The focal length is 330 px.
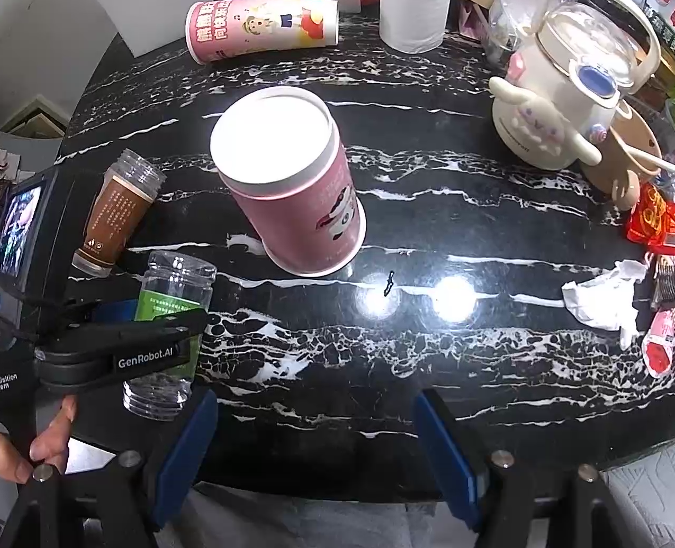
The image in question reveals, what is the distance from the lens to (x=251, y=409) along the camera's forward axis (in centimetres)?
24.5

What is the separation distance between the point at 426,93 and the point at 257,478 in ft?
1.320

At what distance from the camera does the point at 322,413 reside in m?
0.241

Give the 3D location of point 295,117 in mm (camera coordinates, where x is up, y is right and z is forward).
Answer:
(74, -19, 139)

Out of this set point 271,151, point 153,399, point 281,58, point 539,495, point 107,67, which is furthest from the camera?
point 107,67

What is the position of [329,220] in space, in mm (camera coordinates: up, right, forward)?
(31, -5, 186)

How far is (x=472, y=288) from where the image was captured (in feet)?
0.825

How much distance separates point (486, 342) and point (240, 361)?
204mm

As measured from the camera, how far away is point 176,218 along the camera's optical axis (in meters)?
0.286

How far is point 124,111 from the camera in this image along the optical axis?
0.331 meters

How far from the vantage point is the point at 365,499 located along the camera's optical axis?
223 millimetres

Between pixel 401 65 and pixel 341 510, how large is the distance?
44.3cm

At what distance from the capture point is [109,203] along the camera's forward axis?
23.6 cm

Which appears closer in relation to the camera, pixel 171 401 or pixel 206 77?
pixel 171 401

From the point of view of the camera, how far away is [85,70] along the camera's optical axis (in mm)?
531

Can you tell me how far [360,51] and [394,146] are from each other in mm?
145

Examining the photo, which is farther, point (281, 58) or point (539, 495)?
point (281, 58)

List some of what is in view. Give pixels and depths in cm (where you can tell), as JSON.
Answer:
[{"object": "white kettle", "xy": [566, 108]}, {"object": "jar", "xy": [169, 309], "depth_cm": 20.6}, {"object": "pink panda cup", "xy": [296, 193], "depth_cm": 14.3}]
